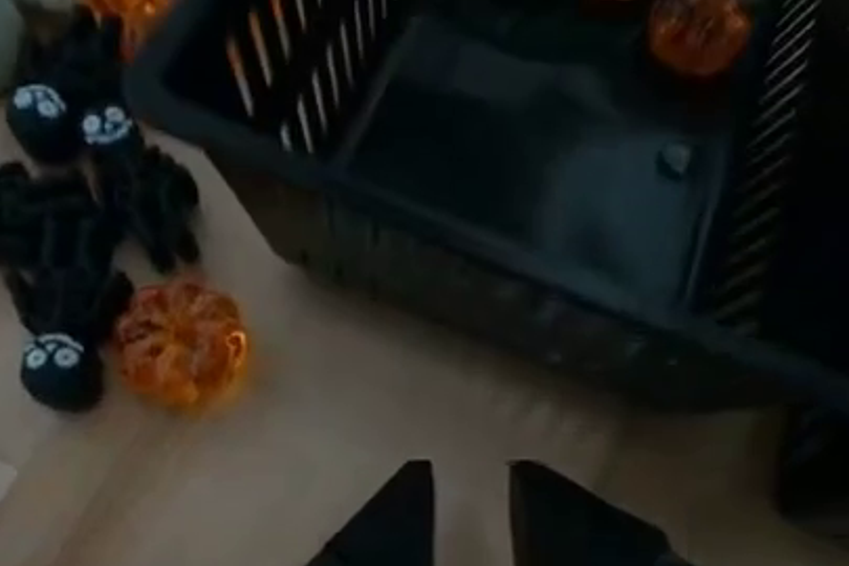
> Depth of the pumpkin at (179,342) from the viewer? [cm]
12.2
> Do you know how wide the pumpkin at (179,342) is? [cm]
2.4
